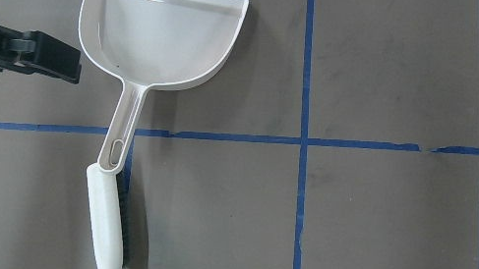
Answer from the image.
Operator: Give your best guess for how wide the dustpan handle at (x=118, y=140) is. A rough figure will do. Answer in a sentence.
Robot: The width across the dustpan handle at (x=118, y=140) works out to 0.03 meters.
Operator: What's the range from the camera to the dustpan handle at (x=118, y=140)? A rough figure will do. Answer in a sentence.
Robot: From where the picture was taken, the dustpan handle at (x=118, y=140) is about 0.58 meters away.
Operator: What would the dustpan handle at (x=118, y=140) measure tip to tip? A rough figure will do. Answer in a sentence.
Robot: From one end to the other, the dustpan handle at (x=118, y=140) is roughly 0.12 meters.
